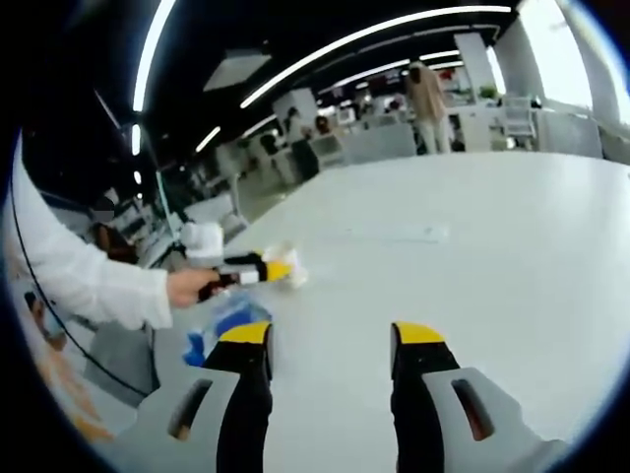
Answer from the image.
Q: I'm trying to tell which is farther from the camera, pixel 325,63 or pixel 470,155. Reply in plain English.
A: Pixel 325,63, by depth.
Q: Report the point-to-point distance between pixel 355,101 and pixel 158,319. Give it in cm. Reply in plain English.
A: 375.1 cm
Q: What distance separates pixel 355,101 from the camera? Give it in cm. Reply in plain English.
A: I'd estimate 305.4 cm.
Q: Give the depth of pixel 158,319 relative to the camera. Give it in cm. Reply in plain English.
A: Around 24.0 cm.
